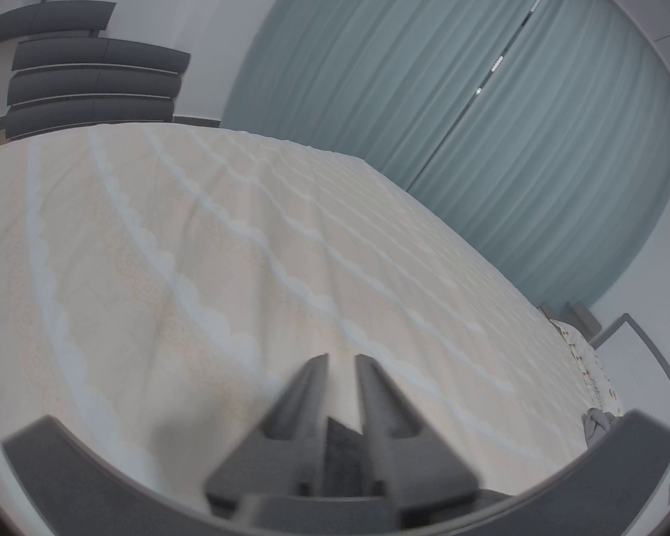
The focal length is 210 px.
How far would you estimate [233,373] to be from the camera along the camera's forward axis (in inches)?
3.88

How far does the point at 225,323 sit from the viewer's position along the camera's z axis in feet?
0.378

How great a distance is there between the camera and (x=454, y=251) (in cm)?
54.4

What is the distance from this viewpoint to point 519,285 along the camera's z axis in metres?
1.145

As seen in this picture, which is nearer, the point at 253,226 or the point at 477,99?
the point at 253,226

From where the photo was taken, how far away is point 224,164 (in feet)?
0.817

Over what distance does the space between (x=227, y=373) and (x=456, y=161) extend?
134.9 centimetres

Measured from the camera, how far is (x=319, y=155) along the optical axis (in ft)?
1.853

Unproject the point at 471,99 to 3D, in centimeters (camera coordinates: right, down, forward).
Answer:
(76.6, -92.7, 82.6)

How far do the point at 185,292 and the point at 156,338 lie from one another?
34 mm

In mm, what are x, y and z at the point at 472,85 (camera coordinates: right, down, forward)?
(770, -1003, 781)

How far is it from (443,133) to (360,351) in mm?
1310

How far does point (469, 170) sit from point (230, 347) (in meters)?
1.350

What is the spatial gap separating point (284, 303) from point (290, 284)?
0.019 metres

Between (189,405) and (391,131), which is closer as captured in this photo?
(189,405)

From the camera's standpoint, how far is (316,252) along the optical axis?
21.2cm

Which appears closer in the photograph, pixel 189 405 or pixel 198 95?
pixel 189 405

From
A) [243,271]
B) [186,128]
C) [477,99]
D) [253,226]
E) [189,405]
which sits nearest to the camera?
[189,405]

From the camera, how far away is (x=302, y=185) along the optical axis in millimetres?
324

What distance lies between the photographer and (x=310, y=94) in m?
1.193

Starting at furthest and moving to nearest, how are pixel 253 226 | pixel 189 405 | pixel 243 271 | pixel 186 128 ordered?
pixel 186 128 → pixel 253 226 → pixel 243 271 → pixel 189 405

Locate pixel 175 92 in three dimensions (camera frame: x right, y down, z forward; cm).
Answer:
(-112.9, -119.1, 94.8)

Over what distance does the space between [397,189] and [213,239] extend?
0.811 m
